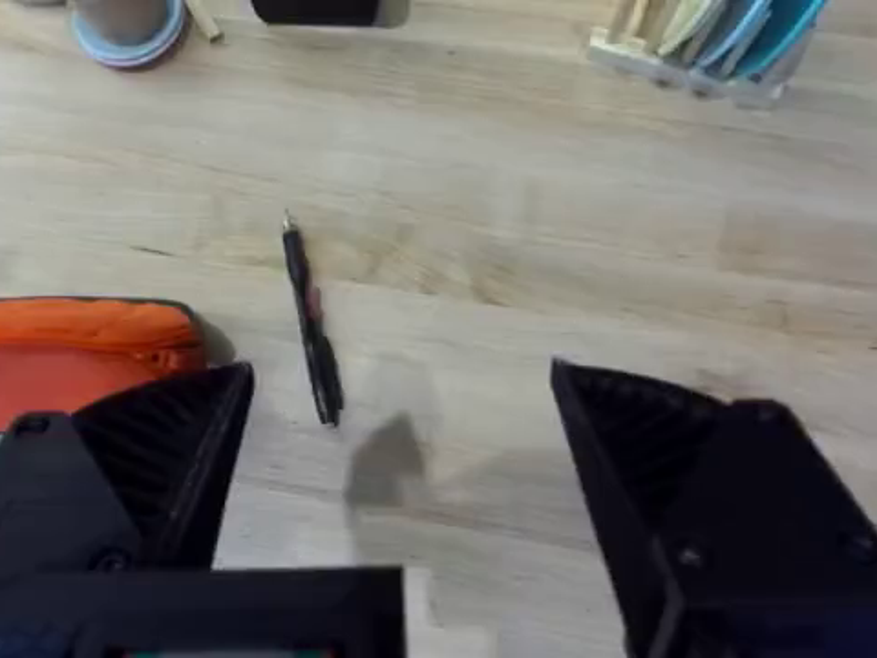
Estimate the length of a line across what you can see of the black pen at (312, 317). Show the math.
Physical size ≈ 14.3 cm
Edges: (291, 215), (334, 425)
Apparent size = √((334 − 291)² + (425 − 215)²) = 214 px
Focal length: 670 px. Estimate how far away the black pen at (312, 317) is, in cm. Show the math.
Distance = focal length × physical size / apparent size = 670 × 14.3 / 214 = 44.8 cm
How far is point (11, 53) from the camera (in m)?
0.494
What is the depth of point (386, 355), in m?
0.419
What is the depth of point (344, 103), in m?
0.465
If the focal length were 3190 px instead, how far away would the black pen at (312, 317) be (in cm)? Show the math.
Distance = focal length × physical size / apparent size = 3190 × 14.3 / 214 = 213.2 cm
